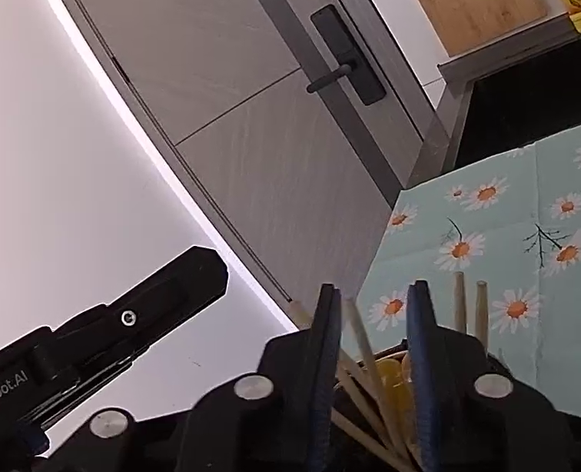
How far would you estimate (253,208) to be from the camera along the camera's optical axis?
5.305 ft

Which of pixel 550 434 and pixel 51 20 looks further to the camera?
pixel 51 20

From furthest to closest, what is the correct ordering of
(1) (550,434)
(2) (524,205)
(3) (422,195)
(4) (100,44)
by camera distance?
1. (4) (100,44)
2. (3) (422,195)
3. (2) (524,205)
4. (1) (550,434)

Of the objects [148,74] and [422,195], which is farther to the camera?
[148,74]

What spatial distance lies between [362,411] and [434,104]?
1051 millimetres

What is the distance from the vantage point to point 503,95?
35.32 inches

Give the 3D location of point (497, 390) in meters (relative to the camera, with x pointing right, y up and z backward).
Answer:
(0.036, -0.029, -0.076)

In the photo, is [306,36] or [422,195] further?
[306,36]

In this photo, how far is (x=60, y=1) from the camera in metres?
1.386

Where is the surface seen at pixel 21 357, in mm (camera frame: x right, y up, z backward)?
(-79, -37, -119)

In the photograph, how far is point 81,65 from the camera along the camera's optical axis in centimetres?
147.5

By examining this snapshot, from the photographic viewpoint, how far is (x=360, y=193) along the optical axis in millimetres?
1401

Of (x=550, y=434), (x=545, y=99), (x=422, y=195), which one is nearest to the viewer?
(x=550, y=434)

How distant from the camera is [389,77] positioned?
1124 millimetres

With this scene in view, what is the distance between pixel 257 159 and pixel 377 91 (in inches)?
18.76

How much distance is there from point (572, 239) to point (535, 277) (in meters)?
0.057

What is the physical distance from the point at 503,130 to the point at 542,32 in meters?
0.315

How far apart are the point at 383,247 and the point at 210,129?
100.9 centimetres

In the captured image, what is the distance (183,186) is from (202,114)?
0.321m

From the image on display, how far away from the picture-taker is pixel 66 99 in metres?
1.419

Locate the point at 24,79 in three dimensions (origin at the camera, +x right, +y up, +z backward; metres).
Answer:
(-0.892, 0.469, -1.310)

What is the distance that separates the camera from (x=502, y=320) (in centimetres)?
38.4

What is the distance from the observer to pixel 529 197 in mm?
494
